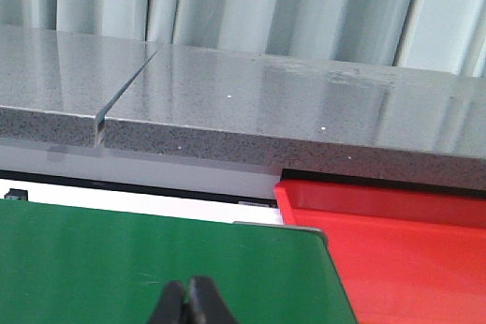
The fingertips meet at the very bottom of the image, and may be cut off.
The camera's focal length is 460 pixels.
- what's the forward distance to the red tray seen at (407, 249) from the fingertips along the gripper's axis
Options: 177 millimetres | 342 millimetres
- 342 millimetres
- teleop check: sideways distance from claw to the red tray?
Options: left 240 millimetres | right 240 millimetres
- right 240 millimetres
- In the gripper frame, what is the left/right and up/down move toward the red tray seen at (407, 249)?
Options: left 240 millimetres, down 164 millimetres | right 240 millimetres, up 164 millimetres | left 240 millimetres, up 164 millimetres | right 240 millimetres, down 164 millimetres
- right 240 millimetres, down 164 millimetres
